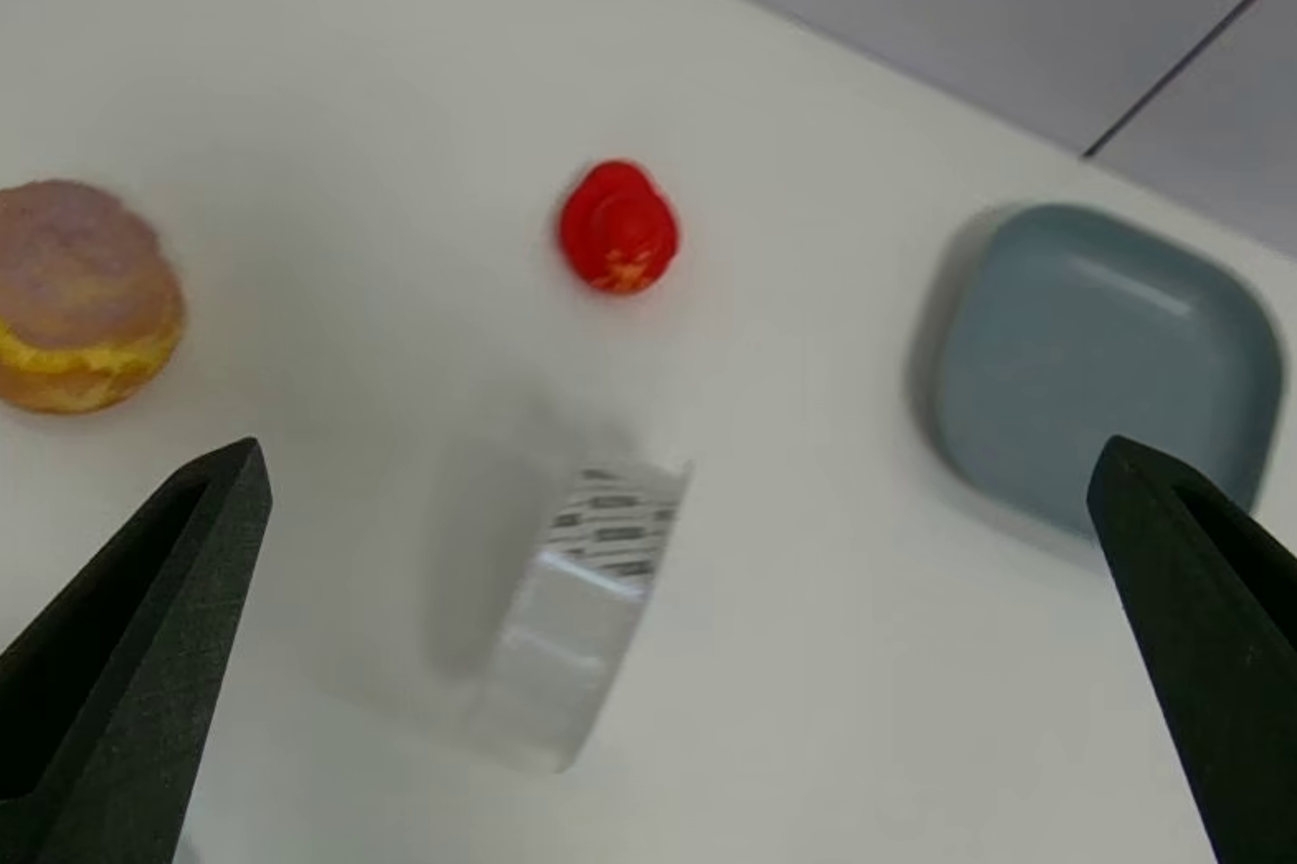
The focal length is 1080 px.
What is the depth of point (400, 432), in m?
0.403
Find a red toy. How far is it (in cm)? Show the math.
Position in the image: (615, 220)
Endpoints: (580, 184), (653, 280)
Size in the image = √((653 - 580)² + (280 - 184)²) = 121 px
Real size ≈ 4.6 cm
Distance = focal length × real size / size in the image = 1080 × 4.6 / 121 = 41.1 cm
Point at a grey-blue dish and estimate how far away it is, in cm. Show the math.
Position in the image: (1114, 341)
Endpoints: (955, 315), (1267, 450)
Size in the image = √((1267 - 955)² + (450 - 315)²) = 340 px
Real size ≈ 13.6 cm
Distance = focal length × real size / size in the image = 1080 × 13.6 / 340 = 43.2 cm
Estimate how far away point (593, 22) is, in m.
0.456
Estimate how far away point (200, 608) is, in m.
0.099
